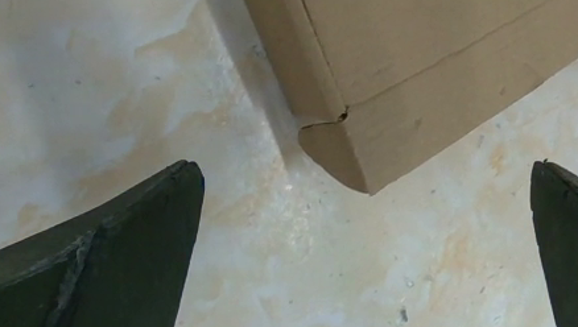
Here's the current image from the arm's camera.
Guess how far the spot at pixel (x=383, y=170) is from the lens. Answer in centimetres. About 19.1 centimetres.
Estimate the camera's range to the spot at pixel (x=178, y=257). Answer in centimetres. About 13.9 centimetres.
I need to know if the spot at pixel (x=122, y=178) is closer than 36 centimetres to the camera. Yes.
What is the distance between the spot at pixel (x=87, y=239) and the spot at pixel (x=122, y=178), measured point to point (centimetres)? About 9.0 centimetres.
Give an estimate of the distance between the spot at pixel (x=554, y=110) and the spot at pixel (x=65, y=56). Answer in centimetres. About 22.5 centimetres.
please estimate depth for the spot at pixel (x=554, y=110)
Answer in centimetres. About 27.6 centimetres.
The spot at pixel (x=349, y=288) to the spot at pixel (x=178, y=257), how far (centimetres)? About 11.0 centimetres.
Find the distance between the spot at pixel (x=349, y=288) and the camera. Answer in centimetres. About 23.3 centimetres.
